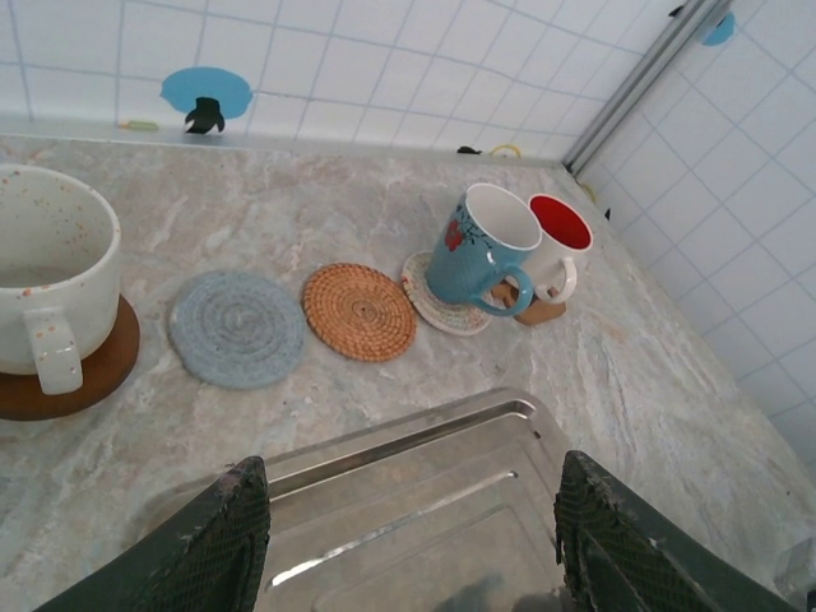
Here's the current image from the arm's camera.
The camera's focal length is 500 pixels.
Question: In the frame, are the gripper jaws left or right of the red-lined mug at <555, 242>?
1) left
2) right
Answer: 1

Question: Horizontally in the frame, is the speckled cup at <46, 274> to the right or left of the hand?
1) right
2) left
Answer: 2

Question: Hey, the place where the red-lined mug at <555, 242> is: how would the blue mug at <478, 249> have to move to get there, in the camera's left/right, up/down and forward/back?
1) 8.8 cm to the left, then 1.5 cm up, then 7.2 cm forward
2) 8.8 cm to the right, then 1.5 cm up, then 7.2 cm forward
Answer: 2

Question: Tell me: is the speckled cup at <46, 274> closer to or farther from the camera than the red-lined mug at <555, 242>?
1) farther
2) closer
Answer: 2

